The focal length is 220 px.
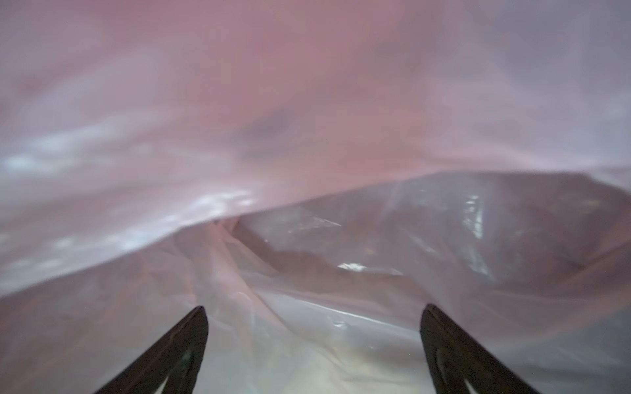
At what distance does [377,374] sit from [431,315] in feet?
0.32

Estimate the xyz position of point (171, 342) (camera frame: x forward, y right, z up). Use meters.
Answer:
(0.073, -0.046, -0.047)

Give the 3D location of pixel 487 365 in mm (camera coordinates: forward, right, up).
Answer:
(61, 49, -45)

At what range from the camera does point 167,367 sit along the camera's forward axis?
0.07 metres

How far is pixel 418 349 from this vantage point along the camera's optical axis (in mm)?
145

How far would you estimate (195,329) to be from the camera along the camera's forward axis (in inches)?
3.37

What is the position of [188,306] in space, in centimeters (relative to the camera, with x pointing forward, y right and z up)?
(17.9, -10.0, -8.7)

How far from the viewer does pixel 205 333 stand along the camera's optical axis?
9.5 centimetres

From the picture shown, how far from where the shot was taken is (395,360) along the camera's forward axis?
14.8cm

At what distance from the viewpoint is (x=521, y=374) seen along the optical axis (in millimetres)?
124

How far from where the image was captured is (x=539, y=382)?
121mm

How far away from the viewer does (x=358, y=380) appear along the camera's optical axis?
0.16 m

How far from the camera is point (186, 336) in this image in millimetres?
80
